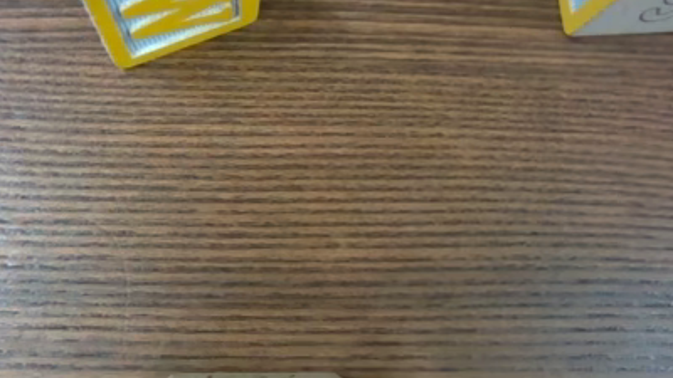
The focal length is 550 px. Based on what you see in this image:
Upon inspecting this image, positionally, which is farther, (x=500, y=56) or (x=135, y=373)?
(x=500, y=56)

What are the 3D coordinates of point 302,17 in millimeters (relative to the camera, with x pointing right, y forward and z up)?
(-7, 115, 35)

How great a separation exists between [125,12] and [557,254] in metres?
0.09

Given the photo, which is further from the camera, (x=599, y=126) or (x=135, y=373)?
(x=599, y=126)

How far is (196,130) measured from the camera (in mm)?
107

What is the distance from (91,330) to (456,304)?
0.07m

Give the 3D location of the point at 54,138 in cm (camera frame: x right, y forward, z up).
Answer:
(-5.4, 10.2, 1.0)

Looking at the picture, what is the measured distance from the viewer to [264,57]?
0.11 m

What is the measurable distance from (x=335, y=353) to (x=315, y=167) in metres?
0.04

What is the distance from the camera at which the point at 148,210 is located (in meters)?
0.10

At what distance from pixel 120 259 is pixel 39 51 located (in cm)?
4.4

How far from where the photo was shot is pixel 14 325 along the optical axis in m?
0.09

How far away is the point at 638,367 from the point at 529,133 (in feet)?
0.17

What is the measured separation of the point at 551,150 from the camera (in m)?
0.12

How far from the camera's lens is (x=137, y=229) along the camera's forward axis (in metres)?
0.10

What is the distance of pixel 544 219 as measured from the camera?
114mm

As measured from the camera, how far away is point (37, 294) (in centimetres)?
9.6

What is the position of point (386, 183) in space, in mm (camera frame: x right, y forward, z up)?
(10, 110, 1)

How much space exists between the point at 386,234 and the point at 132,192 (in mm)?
50

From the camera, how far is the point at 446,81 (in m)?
0.12

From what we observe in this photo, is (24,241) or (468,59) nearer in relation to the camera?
(24,241)
